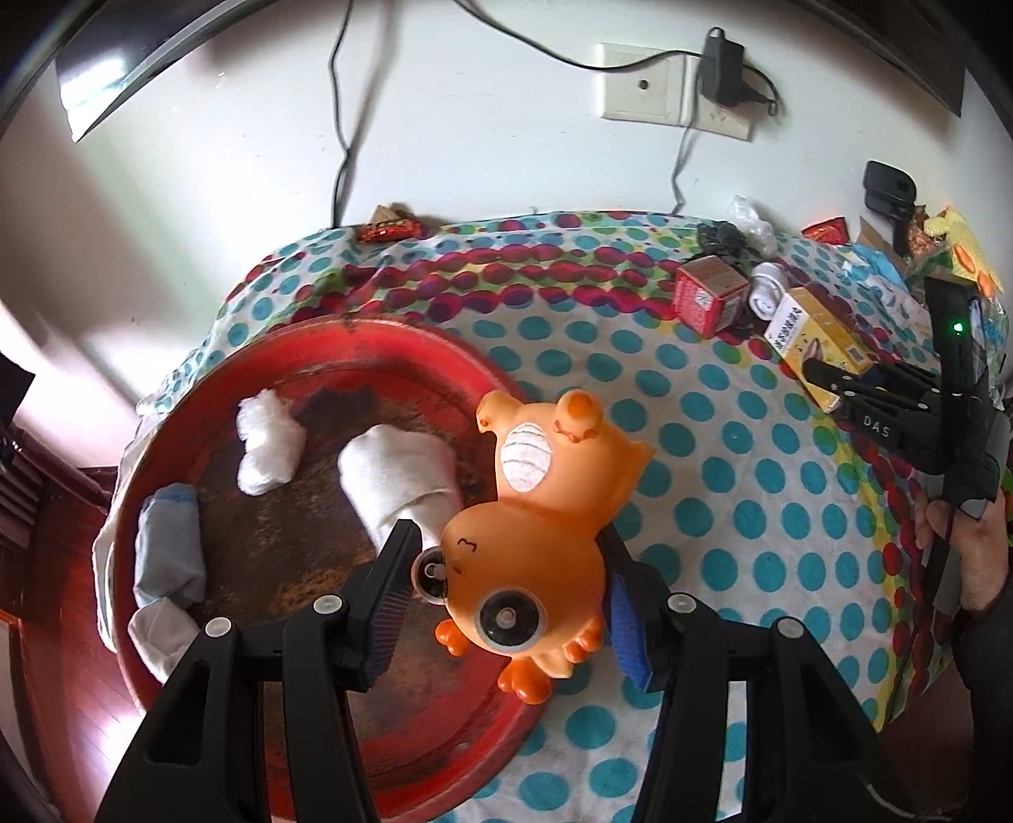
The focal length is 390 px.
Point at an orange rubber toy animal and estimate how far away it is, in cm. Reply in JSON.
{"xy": [522, 573], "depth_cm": 8.7}
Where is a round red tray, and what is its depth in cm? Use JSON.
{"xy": [437, 730], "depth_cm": 15.0}
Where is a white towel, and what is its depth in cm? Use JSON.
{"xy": [396, 473], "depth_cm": 17.4}
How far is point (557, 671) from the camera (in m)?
0.087
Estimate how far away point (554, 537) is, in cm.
9.4
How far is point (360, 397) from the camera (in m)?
0.262
